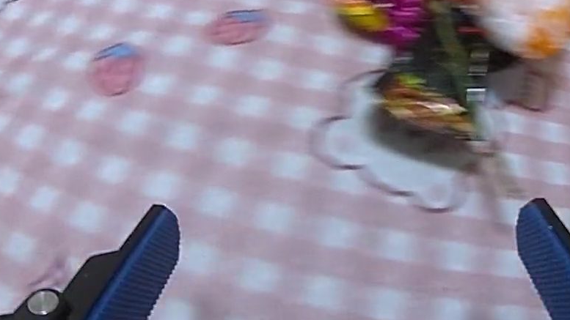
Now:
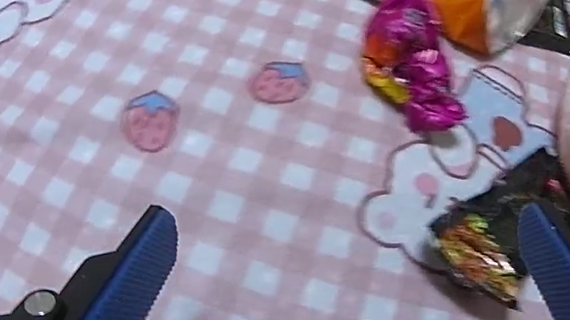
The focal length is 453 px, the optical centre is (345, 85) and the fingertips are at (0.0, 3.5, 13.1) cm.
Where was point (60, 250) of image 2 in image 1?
[30, 188]
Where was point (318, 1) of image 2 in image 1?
out of view
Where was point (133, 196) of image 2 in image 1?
[98, 133]
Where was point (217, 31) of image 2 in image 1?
out of view
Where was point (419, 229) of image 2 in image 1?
[380, 151]
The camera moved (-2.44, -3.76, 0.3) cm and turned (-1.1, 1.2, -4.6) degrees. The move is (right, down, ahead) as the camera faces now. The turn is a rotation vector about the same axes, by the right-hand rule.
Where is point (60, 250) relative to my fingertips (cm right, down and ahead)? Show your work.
Match in image 1: (30, 188)
Lens distortion: too large to triangulate
Estimated depth ~ 14.9 cm
Right of the camera ~ -11.7 cm
Down from the camera ~ 6.8 cm
From the fingertips = (right, down, depth) - fingertips = (-11.7, 6.8, 14.9) - (0.0, 3.5, 13.1) = (-11.7, 3.3, 1.8) cm
Between the fingers? no
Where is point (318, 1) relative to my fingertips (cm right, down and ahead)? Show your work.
Match in image 1: out of view, so can't triangulate
Estimated depth ~ 26.7 cm
Right of the camera = (x - centre x) * depth / focal length = (318 - 345) * 26.7 / 453 = -1.6 cm
Down from the camera = (y - centre y) * depth / focal length = (1 - 85) * 26.7 / 453 = -5.0 cm
From the fingertips = (right, down, depth) - fingertips = (-1.6, -5.0, 26.7) - (0.0, 3.5, 13.1) = (-1.6, -8.5, 13.6) cm
Between the fingers? no
